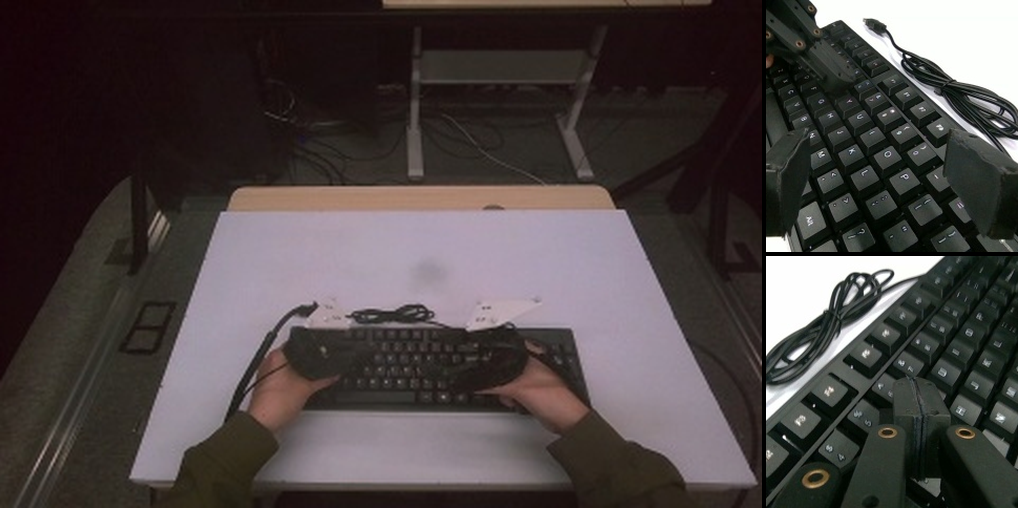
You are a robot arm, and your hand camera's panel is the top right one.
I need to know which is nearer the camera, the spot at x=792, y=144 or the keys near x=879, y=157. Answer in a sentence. Weighing the spot at x=792, y=144 against the keys near x=879, y=157 for camera distance, the nearer is the spot at x=792, y=144.
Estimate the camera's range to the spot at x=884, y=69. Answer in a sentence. Seen from the camera, the spot at x=884, y=69 lies at a depth of 202 millimetres.
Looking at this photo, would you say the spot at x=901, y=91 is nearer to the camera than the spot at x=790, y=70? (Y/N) Y
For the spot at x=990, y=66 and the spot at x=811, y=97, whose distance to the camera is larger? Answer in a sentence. Of the spot at x=990, y=66 and the spot at x=811, y=97, the one sitting further away is the spot at x=990, y=66.
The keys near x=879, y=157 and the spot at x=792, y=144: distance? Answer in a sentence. Between the keys near x=879, y=157 and the spot at x=792, y=144, the distance is 79 millimetres.
